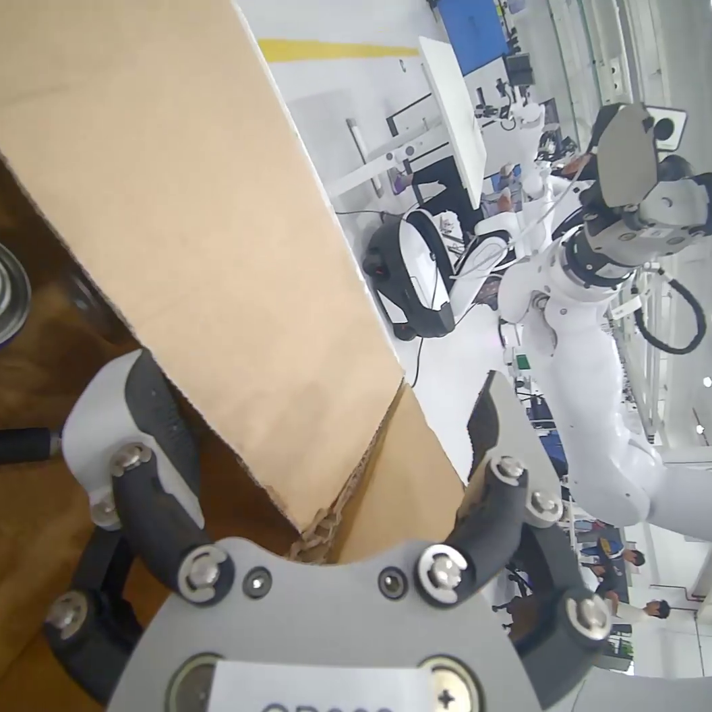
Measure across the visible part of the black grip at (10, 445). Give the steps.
Actual size ≈ 1.8 cm
Edge pixels: (10, 429), (12, 463)
Apparent size = sqrt((12 - 10)^2 + (463 - 429)^2) = 34 px
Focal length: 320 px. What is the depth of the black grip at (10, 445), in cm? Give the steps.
Depth = focal length * actual size / apparent size = 320 * 1.8 / 34 = 16.9 cm
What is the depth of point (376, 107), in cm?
235.3
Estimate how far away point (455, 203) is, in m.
2.015
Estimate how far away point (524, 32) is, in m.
5.412
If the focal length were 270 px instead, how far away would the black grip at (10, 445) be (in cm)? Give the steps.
Depth = focal length * actual size / apparent size = 270 * 1.8 / 34 = 14.3 cm
